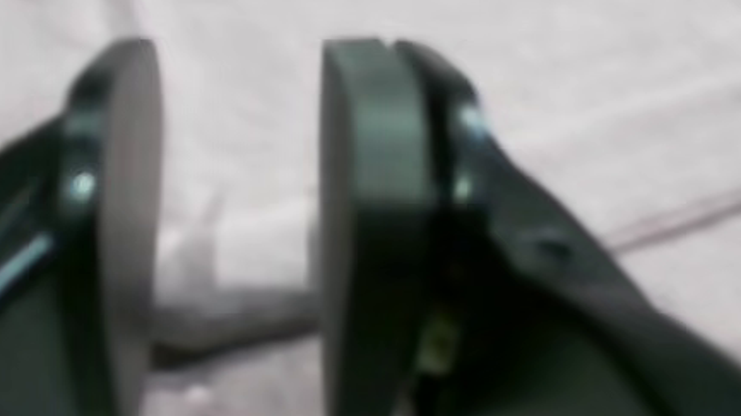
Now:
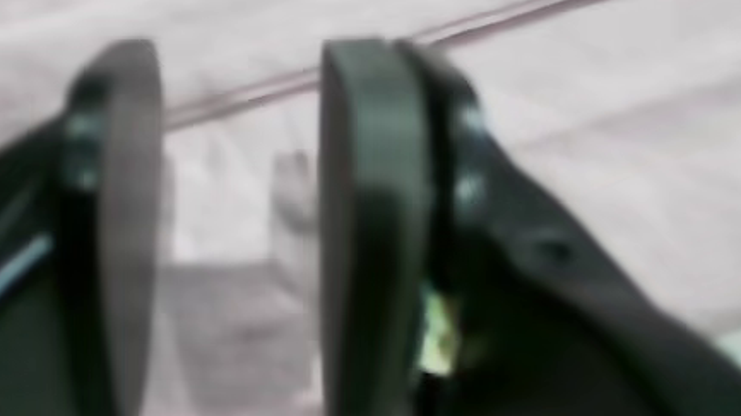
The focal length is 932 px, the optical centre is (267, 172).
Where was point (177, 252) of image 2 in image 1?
out of view
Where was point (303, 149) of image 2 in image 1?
hidden
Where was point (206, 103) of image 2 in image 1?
hidden
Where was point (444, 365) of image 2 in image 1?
on the gripper
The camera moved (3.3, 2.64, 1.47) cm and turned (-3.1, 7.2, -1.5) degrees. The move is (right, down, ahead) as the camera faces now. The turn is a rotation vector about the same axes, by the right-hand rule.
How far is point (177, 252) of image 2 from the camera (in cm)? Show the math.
Same point in image 1: out of view, so can't triangulate
Depth ~ 18.1 cm
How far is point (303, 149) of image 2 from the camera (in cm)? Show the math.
Same point in image 1: hidden, so can't triangulate
Depth ~ 18.3 cm
